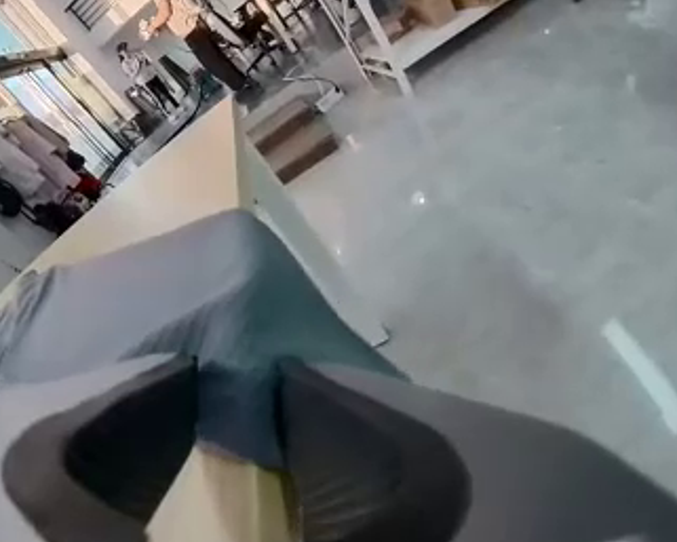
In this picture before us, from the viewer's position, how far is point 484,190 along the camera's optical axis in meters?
1.110

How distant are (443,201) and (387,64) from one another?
1206 mm

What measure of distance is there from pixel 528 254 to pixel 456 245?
223mm

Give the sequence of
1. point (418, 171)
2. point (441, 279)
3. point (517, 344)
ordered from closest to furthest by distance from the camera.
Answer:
point (517, 344)
point (441, 279)
point (418, 171)

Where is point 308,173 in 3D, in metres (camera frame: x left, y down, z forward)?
(0.147, -0.526, 1.692)

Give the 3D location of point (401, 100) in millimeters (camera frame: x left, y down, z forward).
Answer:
(-397, -925, 1658)

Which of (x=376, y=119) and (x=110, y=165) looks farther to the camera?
(x=110, y=165)

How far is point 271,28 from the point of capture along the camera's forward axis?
282.3 centimetres

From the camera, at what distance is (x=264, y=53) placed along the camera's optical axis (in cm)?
282.1

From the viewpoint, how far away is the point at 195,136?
40.5cm

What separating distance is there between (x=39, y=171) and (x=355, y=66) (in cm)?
301.4

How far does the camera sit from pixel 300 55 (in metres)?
2.493

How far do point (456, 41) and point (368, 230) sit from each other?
1.494 meters

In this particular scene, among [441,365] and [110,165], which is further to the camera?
[110,165]

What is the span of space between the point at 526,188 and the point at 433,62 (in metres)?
1.202

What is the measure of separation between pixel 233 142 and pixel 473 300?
2.772ft

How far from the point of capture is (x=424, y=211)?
1198mm

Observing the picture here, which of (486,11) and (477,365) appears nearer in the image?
(477,365)

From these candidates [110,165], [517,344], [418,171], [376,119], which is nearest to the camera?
[517,344]

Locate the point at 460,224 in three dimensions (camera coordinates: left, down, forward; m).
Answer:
(-0.416, -0.144, 1.095)

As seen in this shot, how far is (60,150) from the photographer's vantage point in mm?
2290

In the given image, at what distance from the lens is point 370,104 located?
1799 millimetres

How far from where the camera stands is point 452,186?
1.192 meters
